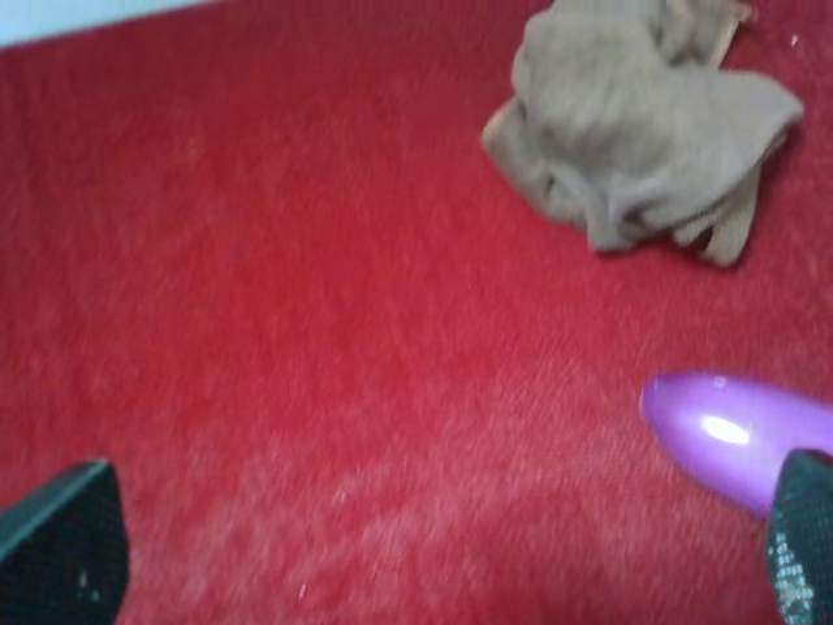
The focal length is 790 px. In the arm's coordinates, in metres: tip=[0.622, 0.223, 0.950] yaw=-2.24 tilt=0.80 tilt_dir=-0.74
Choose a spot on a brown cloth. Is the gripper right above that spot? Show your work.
Brown cloth: at (644, 124)
Going straight down, the gripper lands at: (397, 580)
Error right in the picture ≈ 0.091 m
Error up in the picture ≈ 0.161 m
Picture right, in the arm's axes = (cos(yaw), sin(yaw)) = (cos(-2.24), sin(-2.24)) = (-0.620, -0.784)
Picture up, in the arm's axes = (-sin(yaw), cos(yaw)) = (0.784, -0.620)
Move = error right · picture right + error up · picture up = 0.091 · (-0.620, -0.784) + 0.161 · (0.784, -0.620) = (0.070, -0.171) m
Goal = tip + move = (0.622, 0.223) + (0.070, -0.171) = (0.692, 0.052) m
Distance to move = √(0.070² + (-0.171)²) = 0.185 m
Lined up (within 0.02 m)? 0.185 ≥ 0.02, so no
